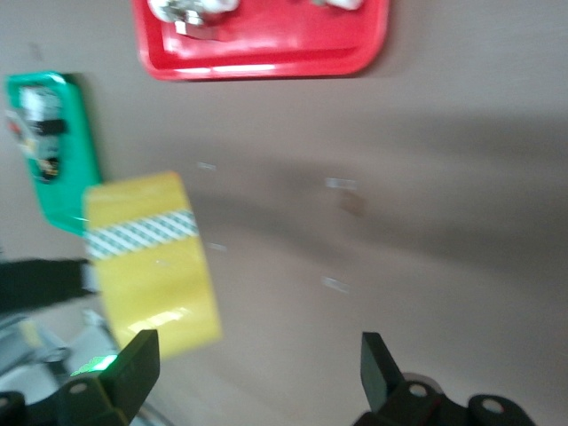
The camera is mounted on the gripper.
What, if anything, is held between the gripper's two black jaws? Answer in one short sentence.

Nothing is held between the jaws.

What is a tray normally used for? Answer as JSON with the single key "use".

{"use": "holding or carrying items"}

Tell me the distance from the viewpoint to the tape at (144,234). Tell me briefly.

23.5cm.

Along the viewing direction, how far away is the surface at (73,50)? Tell me briefly.

Its depth is about 59.2cm.

What's the depth to the surface at (543,159)? Tell me briefly.

Approximately 27.3cm.

the depth at the surface at (536,407)? Tell me briefly.

It's 33.9cm away.

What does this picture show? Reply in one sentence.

A gripper's dark jaws are over a grey surface that holds coloured trays with small items on them and a yellow object with a patterned band.

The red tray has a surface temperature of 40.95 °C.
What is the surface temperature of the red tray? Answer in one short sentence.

The red tray's surface temperature is 40.95 °C.

